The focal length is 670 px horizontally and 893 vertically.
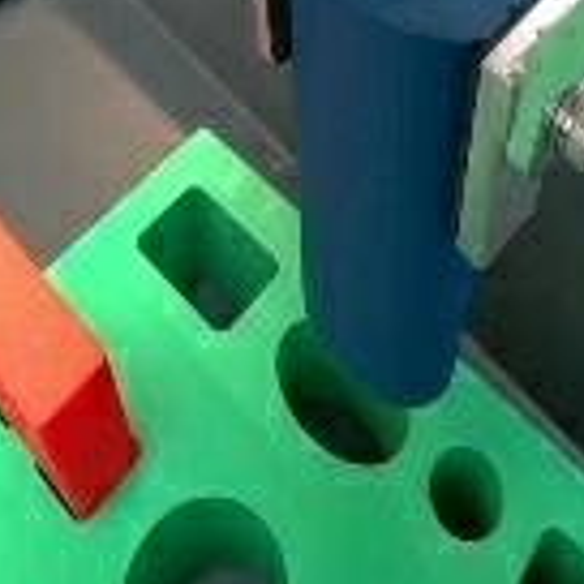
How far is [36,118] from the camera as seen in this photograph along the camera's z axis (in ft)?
1.252

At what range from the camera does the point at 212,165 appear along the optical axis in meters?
0.300

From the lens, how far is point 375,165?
0.139 meters

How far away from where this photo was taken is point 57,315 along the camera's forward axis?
20.5 centimetres

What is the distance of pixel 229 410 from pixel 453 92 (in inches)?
5.76

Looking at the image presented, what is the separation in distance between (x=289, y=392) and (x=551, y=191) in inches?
4.99

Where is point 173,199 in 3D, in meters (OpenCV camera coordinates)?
(-0.050, -0.030, 0.291)

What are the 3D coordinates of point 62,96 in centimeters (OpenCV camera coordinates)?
(-12.9, -8.4, 38.9)

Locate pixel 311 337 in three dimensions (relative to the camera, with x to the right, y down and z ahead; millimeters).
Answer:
(8, 13, 271)

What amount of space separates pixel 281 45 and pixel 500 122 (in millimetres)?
63

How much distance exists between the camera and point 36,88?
15.43 inches

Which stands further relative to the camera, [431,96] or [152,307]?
[152,307]

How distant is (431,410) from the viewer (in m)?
0.246

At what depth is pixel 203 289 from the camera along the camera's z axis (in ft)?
1.088

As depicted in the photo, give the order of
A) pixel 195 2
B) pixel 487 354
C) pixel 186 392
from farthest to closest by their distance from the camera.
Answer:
pixel 195 2 → pixel 487 354 → pixel 186 392

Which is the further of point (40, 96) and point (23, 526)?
point (40, 96)

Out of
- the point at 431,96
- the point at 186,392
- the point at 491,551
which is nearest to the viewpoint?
the point at 431,96

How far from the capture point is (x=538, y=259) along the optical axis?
0.279 meters

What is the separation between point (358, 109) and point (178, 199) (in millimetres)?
172

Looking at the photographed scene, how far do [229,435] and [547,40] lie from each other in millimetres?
166

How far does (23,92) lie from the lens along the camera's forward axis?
39.0 centimetres

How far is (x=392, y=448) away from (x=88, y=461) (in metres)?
0.122

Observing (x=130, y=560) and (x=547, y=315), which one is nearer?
(x=130, y=560)
